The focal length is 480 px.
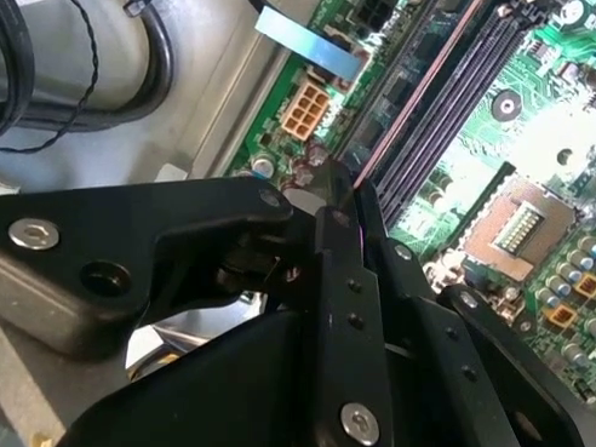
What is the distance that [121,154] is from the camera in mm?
192

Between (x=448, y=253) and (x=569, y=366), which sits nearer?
(x=448, y=253)

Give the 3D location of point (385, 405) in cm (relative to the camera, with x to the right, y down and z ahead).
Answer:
(1.2, 2.6, 6.8)

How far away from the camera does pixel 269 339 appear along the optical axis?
0.08 m

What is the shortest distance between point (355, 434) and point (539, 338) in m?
0.20

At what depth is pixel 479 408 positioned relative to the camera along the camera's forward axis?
7.3 centimetres

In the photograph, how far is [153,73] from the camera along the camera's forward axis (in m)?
0.18

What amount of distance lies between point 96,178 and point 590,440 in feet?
0.60

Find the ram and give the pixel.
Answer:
[412, 101]

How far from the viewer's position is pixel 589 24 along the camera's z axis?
0.547 ft

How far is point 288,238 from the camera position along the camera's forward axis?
0.11 metres

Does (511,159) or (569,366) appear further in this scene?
(569,366)

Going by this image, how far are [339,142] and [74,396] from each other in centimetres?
12.6

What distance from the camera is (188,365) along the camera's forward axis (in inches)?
2.81

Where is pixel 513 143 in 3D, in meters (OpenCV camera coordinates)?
(0.085, -0.032, 0.184)

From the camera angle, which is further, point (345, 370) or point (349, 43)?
point (349, 43)

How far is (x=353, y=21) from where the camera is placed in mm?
160

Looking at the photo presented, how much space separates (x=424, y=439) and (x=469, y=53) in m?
0.14
